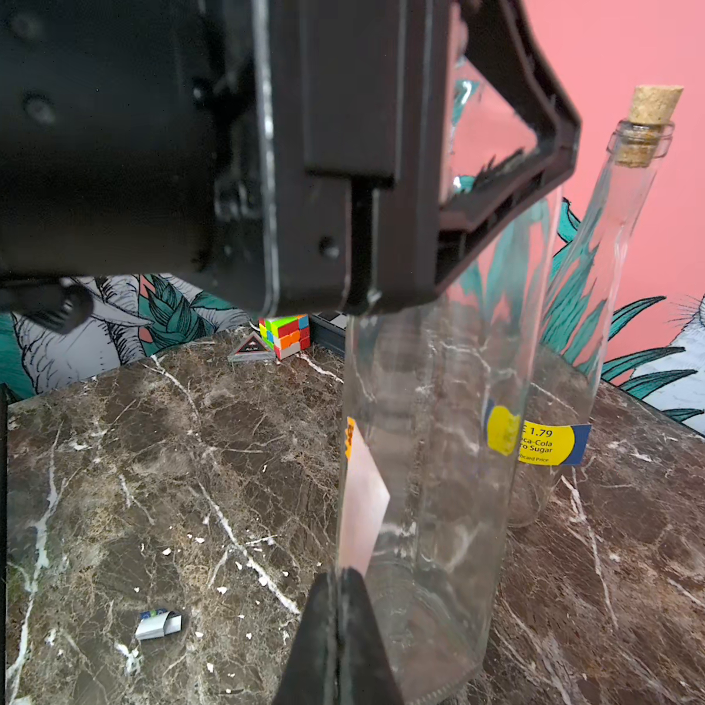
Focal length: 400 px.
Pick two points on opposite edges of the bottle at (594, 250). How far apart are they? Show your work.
Physical span ≈ 33.3 cm
Edge pixels: (517, 526), (641, 86)
Apparent span = √((641 - 517)² + (526 - 86)²) = 457 px
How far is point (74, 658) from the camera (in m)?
0.311
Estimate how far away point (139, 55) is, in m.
0.058
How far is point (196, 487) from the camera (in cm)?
42.9
